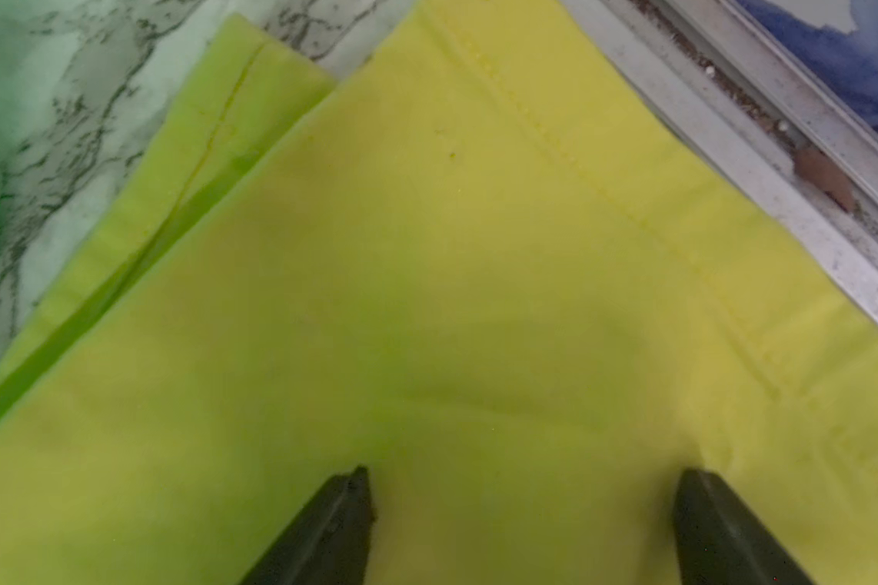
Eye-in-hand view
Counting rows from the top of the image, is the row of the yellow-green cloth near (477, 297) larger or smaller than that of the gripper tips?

Smaller

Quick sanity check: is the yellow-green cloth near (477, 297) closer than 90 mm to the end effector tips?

Yep

